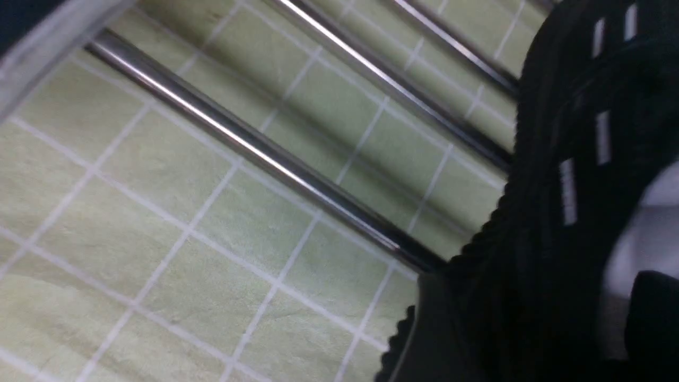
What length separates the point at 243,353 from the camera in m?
0.230

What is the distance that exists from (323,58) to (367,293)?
0.143 m

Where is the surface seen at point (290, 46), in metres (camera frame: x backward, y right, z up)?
(-0.285, -0.035, 0.091)

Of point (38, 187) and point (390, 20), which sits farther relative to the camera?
point (390, 20)

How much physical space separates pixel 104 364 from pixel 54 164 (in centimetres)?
9.4

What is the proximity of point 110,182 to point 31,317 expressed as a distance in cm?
6.7

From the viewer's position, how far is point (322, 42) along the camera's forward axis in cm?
29.2

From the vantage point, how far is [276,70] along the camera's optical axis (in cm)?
27.8

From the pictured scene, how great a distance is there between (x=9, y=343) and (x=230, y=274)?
9.4 centimetres

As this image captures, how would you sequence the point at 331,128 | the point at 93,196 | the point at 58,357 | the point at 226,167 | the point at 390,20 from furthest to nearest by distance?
the point at 390,20 → the point at 331,128 → the point at 226,167 → the point at 93,196 → the point at 58,357

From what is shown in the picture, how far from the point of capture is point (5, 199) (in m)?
0.213

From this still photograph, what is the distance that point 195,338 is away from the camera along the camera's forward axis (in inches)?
8.79

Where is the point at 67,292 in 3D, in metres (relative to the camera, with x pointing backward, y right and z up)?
(-0.212, -0.124, -0.040)

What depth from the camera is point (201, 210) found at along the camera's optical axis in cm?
24.2

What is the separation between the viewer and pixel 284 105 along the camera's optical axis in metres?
0.274

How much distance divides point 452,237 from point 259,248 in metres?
0.118

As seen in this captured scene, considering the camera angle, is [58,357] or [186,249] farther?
[186,249]

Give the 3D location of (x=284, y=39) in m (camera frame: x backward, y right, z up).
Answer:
(-0.285, -0.039, 0.095)

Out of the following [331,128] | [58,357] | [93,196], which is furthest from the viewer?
[331,128]

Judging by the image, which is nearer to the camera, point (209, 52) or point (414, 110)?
point (209, 52)

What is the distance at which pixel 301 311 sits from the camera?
24.7 cm

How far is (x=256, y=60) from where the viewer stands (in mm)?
275

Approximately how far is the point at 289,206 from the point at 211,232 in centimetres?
4.3
